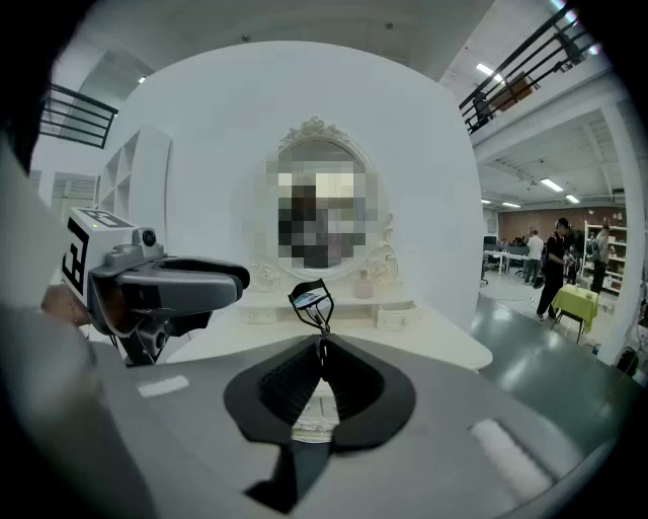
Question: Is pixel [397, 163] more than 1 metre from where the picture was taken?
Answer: No.

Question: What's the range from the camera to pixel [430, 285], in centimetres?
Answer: Around 64.6 centimetres.

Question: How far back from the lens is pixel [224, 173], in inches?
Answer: Close to 23.9 inches.

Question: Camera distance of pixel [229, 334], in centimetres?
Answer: It's 47.8 centimetres away.

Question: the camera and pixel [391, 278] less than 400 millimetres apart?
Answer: No.

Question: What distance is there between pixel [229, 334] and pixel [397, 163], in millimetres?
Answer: Best guess: 962 millimetres.

